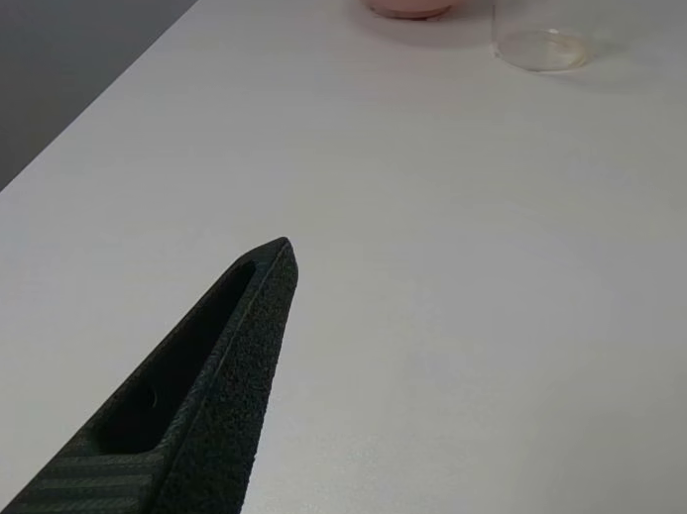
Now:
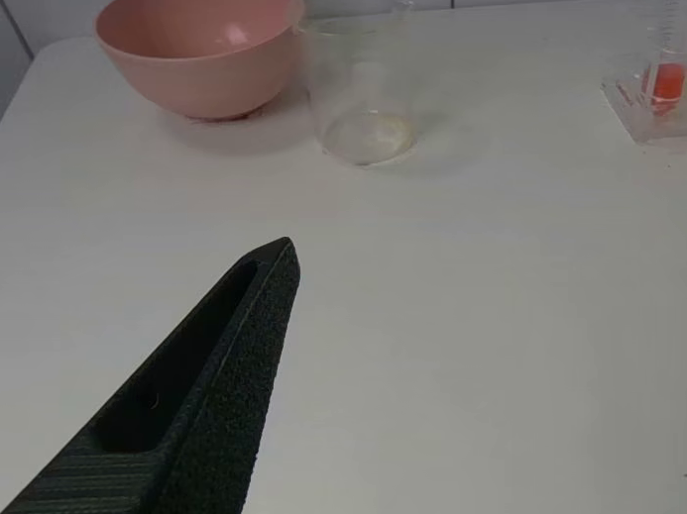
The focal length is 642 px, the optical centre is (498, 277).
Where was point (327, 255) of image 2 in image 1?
[486, 135]
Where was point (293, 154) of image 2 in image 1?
[466, 53]
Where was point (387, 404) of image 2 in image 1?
[528, 270]
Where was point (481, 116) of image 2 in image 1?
[662, 49]
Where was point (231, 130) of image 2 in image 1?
[410, 27]
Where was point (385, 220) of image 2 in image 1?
[549, 117]
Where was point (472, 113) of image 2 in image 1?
[652, 46]
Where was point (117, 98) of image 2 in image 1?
out of view
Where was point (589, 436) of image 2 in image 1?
out of view
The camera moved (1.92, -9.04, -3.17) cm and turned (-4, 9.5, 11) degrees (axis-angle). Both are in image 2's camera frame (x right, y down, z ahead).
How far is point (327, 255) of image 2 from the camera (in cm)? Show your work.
Same point in image 1: (486, 135)
Lens distortion: small
Corrected for the turn = (486, 135) rotated by (4, -9.5, -11) degrees = (345, 99)
Disparity in y = 99 - 255 = -156 px
Pixels from centre = 99 - 277 = -178 px
Depth = (focal length * move down - pixels from centre * move ahead) / disparity = (642 * (-9.04) - (-178) * (-3.17)) / (-156) = (-5803.68 - 564.26) / (-156) = -6367.94 / (-156) = 40.8 cm
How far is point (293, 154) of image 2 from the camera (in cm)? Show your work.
Same point in image 1: (466, 53)
Lens distortion: small
Corrected for the turn = (466, 53) rotated by (4, -9.5, -11) degrees = (306, 16)
Disparity in y = 16 - 154 = -138 px
Pixels from centre = 16 - 277 = -261 px
Depth = (focal length * move down - pixels from centre * move ahead) / disparity = (642 * (-9.04) - (-261) * (-3.17)) / (-138) = (-5803.68 - 827.37) / (-138) = -6631.05 / (-138) = 48.1 cm
